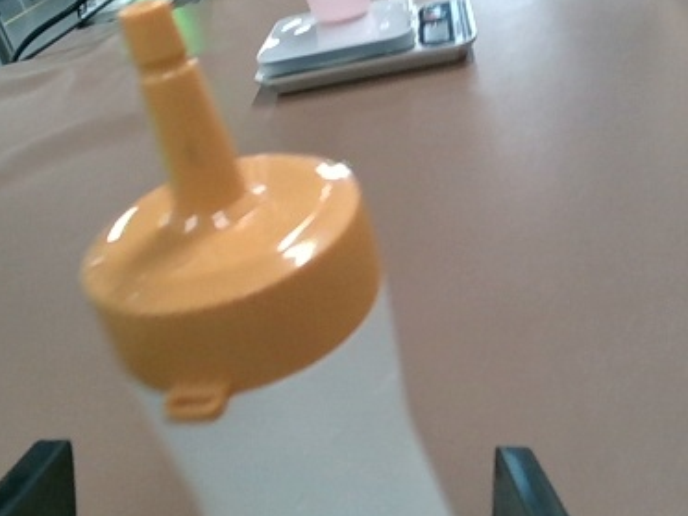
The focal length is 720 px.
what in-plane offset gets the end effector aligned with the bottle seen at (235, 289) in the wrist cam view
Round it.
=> left: 1 centimeter and up: 5 centimeters
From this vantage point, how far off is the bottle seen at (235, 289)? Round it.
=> 11 centimeters
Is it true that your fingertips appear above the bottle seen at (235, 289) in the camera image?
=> no
